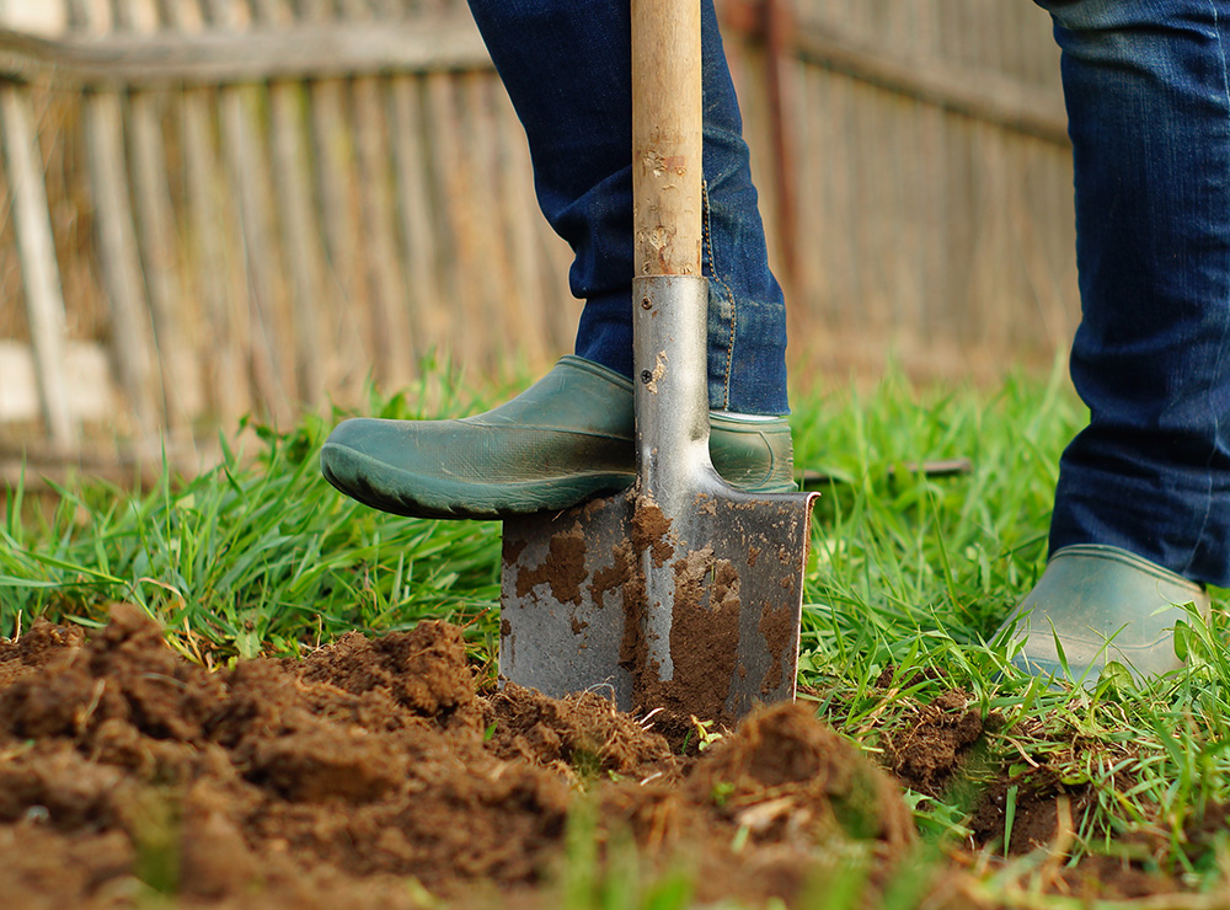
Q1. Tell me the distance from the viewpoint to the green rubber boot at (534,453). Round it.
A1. Around 1.03 metres.

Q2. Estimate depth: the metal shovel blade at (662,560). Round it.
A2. Around 1.00 metres.

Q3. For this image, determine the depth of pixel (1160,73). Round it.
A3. Around 1.02 metres.

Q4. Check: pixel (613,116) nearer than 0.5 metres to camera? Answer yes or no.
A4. No.

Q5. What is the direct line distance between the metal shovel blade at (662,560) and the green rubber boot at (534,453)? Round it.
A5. Around 0.10 metres.

